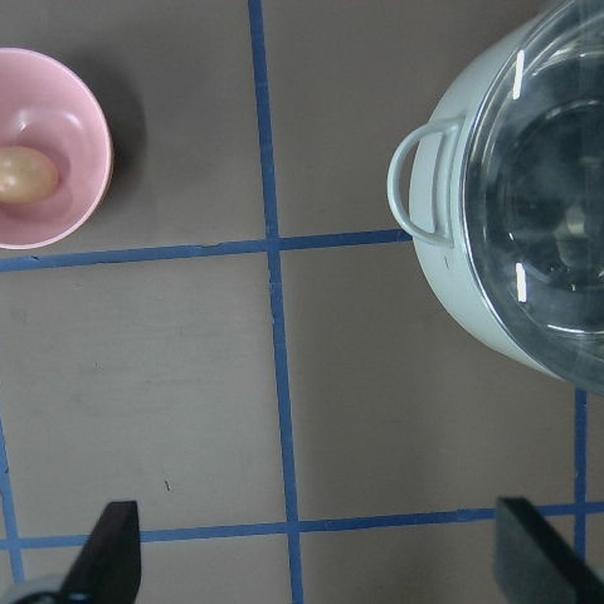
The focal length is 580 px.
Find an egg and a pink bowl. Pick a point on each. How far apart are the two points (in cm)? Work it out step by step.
Egg: pixel (14, 175), depth ≈ 41.9 cm
Pink bowl: pixel (3, 97), depth ≈ 42.5 cm
Gap across the image ≈ 6.0 cm
Depth gap = 42.5 - 41.9 = 0.6 cm
Total distance = √(gap across the image² + depth gap²) = √(6.0² + 0.6²) = 6.0 cm
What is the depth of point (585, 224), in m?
0.42
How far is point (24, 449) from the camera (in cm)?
48.7
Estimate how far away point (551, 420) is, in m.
0.47
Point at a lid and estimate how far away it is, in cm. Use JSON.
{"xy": [564, 183], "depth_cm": 41.2}
